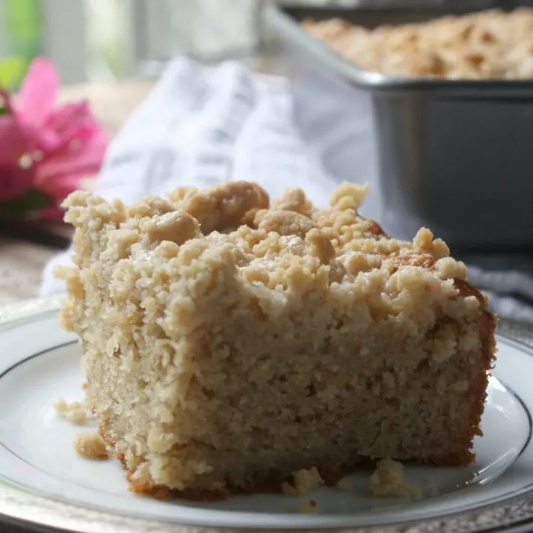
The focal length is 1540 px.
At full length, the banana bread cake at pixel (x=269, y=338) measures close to 9.2 centimeters.
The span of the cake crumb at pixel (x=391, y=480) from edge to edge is 0.8 centimeters.
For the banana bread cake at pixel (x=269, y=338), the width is 6.5 centimeters.
